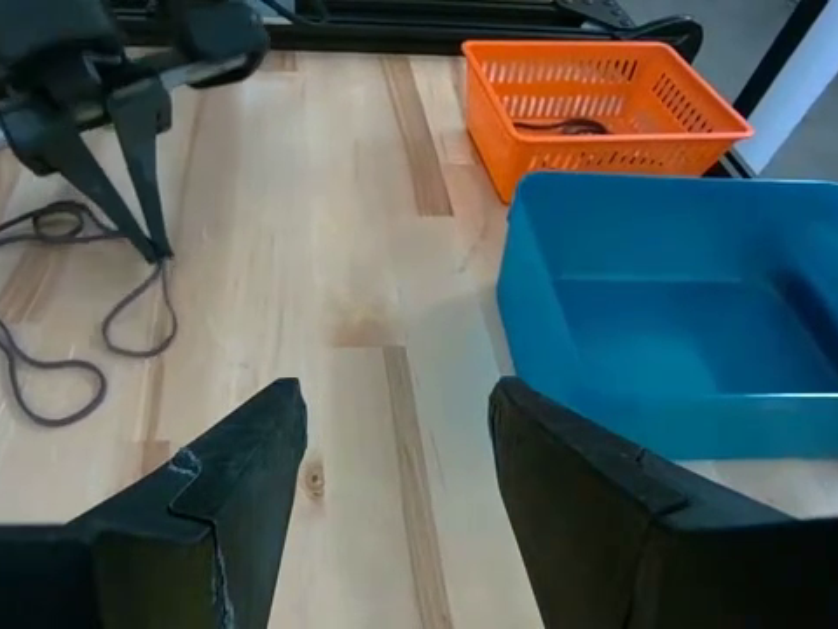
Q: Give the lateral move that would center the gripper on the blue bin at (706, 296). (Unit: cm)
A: 18.8 centimetres to the right.
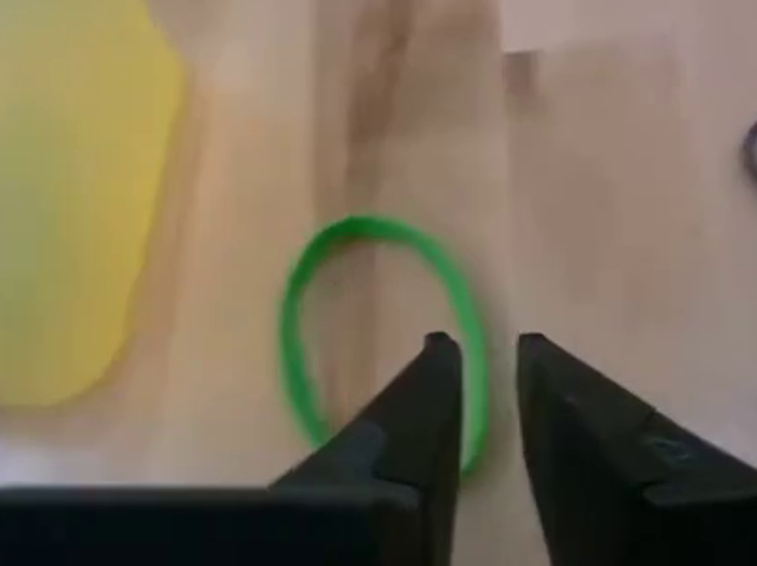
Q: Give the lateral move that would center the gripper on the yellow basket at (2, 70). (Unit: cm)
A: 9.3 centimetres to the left.
